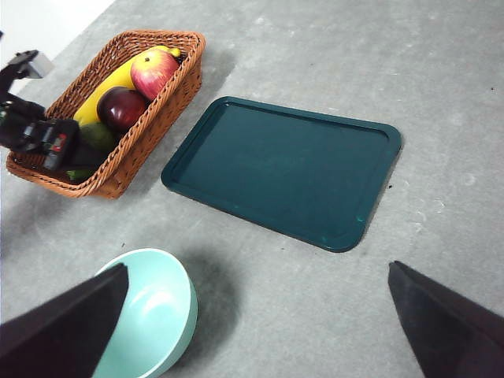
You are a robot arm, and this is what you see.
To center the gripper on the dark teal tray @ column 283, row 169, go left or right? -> Pretty sure it's right.
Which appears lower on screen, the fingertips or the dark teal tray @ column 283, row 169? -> In the image, the fingertips appear lower than the dark teal tray @ column 283, row 169.
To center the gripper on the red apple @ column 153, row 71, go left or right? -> Pretty sure it's left.
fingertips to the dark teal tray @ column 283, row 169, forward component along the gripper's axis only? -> Roughly 29 cm ahead of the tips.
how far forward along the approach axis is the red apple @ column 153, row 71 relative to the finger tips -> I'd say 40 cm.
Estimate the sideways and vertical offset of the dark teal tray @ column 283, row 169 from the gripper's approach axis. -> Go 3 cm right and 6 cm down.
